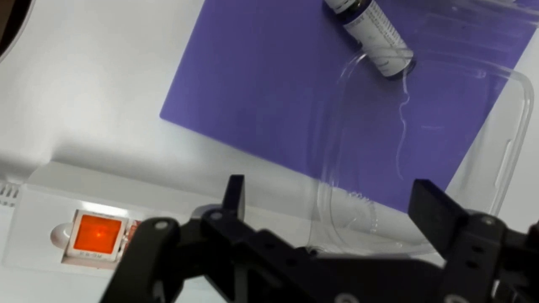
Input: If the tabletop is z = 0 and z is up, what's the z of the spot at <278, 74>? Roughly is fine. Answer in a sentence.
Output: Measured up from the tabletop, the spot at <278, 74> is at 0.00 m.
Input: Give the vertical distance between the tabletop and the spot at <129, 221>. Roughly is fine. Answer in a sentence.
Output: Relative to the tabletop, the height of the spot at <129, 221> is 0.03 m.
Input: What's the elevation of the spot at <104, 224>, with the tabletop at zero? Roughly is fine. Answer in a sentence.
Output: Measured up from the tabletop, the spot at <104, 224> is at 0.04 m.
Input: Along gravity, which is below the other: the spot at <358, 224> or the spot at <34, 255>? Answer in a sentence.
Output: The one that's lower is the spot at <358, 224>.
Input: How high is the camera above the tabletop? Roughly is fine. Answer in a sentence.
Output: The camera is 0.21 m above the tabletop.
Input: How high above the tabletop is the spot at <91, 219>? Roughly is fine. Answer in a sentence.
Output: Measured up from the tabletop, the spot at <91, 219> is at 0.04 m.
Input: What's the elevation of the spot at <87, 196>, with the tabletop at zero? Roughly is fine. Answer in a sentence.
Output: Relative to the tabletop, the height of the spot at <87, 196> is 0.04 m.
